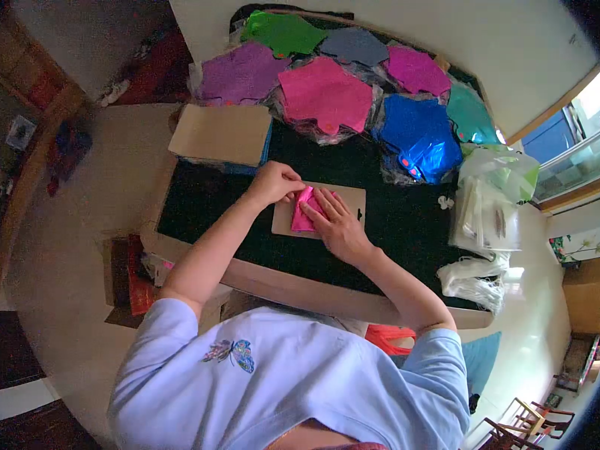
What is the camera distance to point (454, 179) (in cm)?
47.3

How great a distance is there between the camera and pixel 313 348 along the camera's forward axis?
275mm

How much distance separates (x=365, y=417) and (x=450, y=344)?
20.3 cm

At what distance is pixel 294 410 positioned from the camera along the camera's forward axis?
16.2cm

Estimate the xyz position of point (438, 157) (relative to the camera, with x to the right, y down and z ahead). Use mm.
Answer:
(339, -160, 467)

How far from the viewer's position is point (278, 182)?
0.398m

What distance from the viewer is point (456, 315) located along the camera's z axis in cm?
43.3

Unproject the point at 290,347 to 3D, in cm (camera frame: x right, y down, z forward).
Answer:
(-1.0, 15.8, 26.8)

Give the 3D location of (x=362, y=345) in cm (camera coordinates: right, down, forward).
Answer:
(9.3, 17.4, 29.1)

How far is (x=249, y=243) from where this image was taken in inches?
17.28

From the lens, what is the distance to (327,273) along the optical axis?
1.353 feet

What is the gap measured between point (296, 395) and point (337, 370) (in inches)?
2.69

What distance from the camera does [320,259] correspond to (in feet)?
1.386

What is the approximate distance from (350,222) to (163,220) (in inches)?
14.63

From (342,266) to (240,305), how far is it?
0.935ft

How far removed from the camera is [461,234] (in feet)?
1.377
